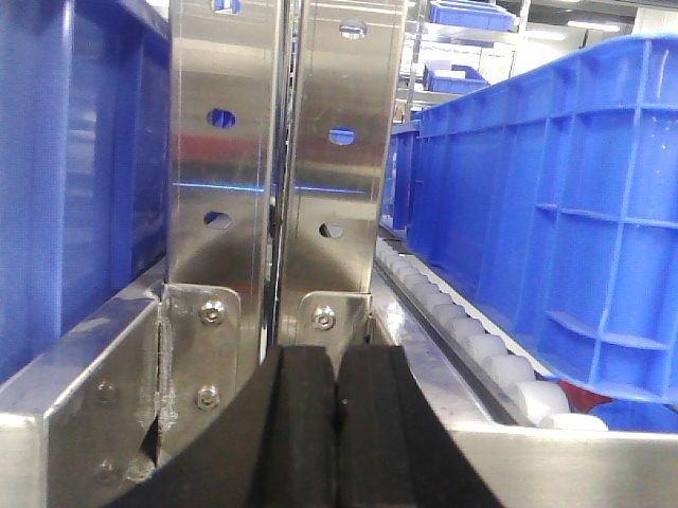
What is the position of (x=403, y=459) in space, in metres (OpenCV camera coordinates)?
(0.010, 0.032, 0.073)

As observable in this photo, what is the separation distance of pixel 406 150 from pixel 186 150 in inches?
17.65

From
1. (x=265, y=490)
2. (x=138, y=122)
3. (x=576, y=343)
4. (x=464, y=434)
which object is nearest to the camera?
(x=265, y=490)

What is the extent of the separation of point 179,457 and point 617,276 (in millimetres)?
228

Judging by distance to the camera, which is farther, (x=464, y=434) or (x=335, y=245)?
(x=335, y=245)

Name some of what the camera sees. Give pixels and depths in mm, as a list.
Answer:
- blue crate (561, 202): 270 mm

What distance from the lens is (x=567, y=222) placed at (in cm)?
26.5

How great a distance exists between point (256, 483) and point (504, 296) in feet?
0.964

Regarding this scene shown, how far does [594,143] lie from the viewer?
0.823ft

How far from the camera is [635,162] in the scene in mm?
228

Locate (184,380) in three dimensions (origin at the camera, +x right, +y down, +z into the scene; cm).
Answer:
(-7.5, 7.9, 27.7)

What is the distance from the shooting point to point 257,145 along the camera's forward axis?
0.811 ft

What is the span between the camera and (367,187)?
0.857ft

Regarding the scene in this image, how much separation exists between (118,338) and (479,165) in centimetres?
28.6

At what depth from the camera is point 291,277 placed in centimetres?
25.5

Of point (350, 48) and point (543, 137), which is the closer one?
point (350, 48)

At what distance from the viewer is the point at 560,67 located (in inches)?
11.09

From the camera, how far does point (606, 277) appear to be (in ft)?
0.803
